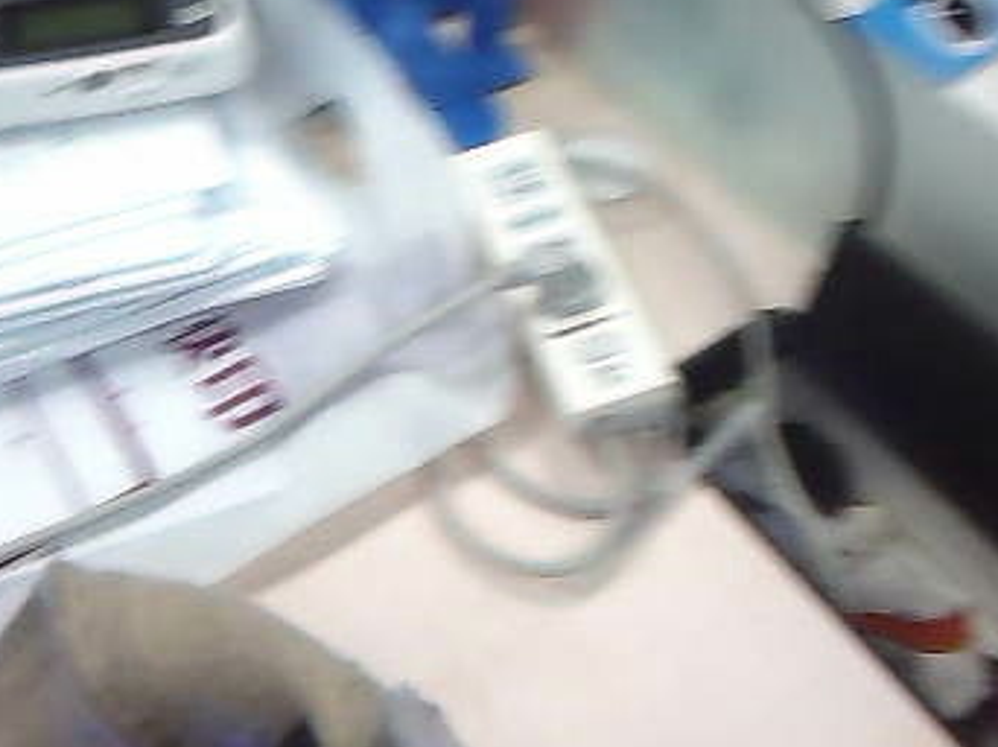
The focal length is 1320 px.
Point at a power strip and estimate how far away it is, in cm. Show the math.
Location: (605, 372)
Edges: (523, 310), (620, 263)
Size in the image = sqrt((620 - 523)^2 + (310 - 263)^2) = 108 px
True size ≈ 5.8 cm
Depth = focal length * true size / size in the image = 1320 * 5.8 / 108 = 70.9 cm
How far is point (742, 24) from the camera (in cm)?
72.9
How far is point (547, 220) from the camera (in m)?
0.729
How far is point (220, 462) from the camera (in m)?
0.631
